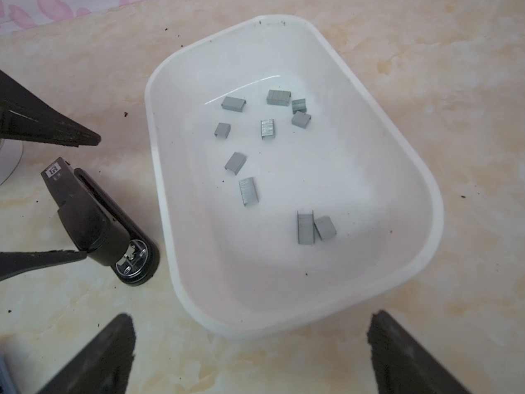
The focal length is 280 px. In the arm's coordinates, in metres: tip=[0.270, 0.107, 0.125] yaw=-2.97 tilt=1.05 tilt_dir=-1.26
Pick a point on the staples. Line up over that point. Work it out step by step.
Staples: at (248, 191)
Where the gripper would land: (285, 343)
Offset right in the image ≈ -0.023 m
Offset up in the image ≈ 0.108 m
Image right, in the arm's axes = (cos(yaw), sin(yaw)) = (cos(-2.97), sin(-2.97)) = (-0.985, -0.171)
Image up, in the arm's axes = (-sin(yaw), cos(yaw)) = (0.171, -0.985)
Move = offset right × image right + offset up × image up = -0.023 × (-0.985, -0.171) + 0.108 × (0.171, -0.985) = (0.041, -0.102) m
New position = tip + move = (0.270, 0.107) + (0.041, -0.102) = (0.311, 0.005) m
Length of the move = √(0.041² + (-0.102)²) = 0.110 m
Lined up before the move (within 0.02 m)? 0.110 ≥ 0.02, so no
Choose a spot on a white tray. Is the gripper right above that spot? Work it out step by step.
White tray: at (434, 201)
Where the gripper would land: (285, 343)
Offset right in the image ≈ 0.095 m
Offset up in the image ≈ 0.060 m
Image right, in the arm's axes = (cos(yaw), sin(yaw)) = (cos(-2.97), sin(-2.97)) = (-0.985, -0.171)
Image up, in the arm's axes = (-sin(yaw), cos(yaw)) = (0.171, -0.985)
Move = offset right × image right + offset up × image up = 0.095 × (-0.985, -0.171) + 0.060 × (0.171, -0.985) = (-0.083, -0.075) m
New position = tip + move = (0.270, 0.107) + (-0.083, -0.075) = (0.187, 0.032) m
Length of the move = √((-0.083)² + (-0.075)²) = 0.112 m
Lined up (within 0.02 m)? 0.112 ≥ 0.02, so no
